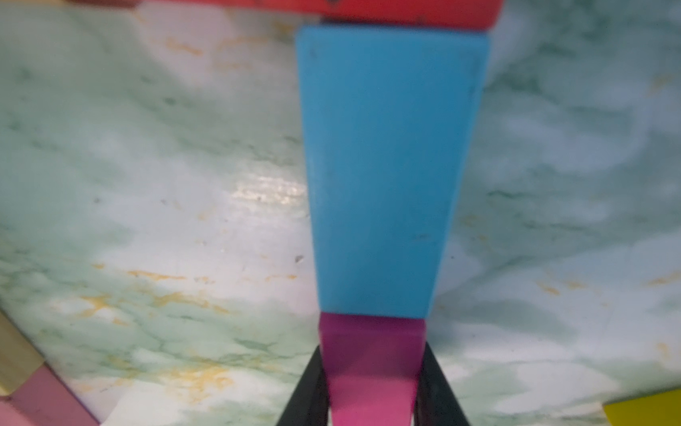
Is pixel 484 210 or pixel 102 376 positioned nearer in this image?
pixel 484 210

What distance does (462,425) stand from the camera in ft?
0.197

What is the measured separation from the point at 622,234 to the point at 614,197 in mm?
12

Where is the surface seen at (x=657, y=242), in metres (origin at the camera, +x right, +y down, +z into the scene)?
(0.082, 0.007, 0.063)

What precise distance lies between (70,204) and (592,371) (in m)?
0.175

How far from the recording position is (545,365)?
9.3 cm

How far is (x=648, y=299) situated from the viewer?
0.073 metres

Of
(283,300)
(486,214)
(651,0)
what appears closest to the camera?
(651,0)

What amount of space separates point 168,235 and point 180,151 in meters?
0.027

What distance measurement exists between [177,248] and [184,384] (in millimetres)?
77

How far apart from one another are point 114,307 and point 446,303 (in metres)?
0.113

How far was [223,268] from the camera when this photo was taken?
0.085 meters

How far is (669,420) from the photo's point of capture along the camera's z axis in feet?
0.290

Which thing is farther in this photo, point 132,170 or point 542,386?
point 542,386

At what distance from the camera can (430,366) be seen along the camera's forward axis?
0.254 ft

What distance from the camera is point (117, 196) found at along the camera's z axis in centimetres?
7.5

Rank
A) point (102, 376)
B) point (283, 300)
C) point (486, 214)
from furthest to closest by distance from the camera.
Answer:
point (102, 376), point (283, 300), point (486, 214)

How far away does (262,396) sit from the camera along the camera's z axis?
0.406ft

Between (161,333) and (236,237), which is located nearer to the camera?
(236,237)

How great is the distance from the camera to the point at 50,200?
0.078 m

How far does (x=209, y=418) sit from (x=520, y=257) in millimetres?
156

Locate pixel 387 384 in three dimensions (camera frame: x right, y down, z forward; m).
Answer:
(0.014, 0.047, 0.080)

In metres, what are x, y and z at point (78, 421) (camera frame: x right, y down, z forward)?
(-0.129, 0.096, 0.147)
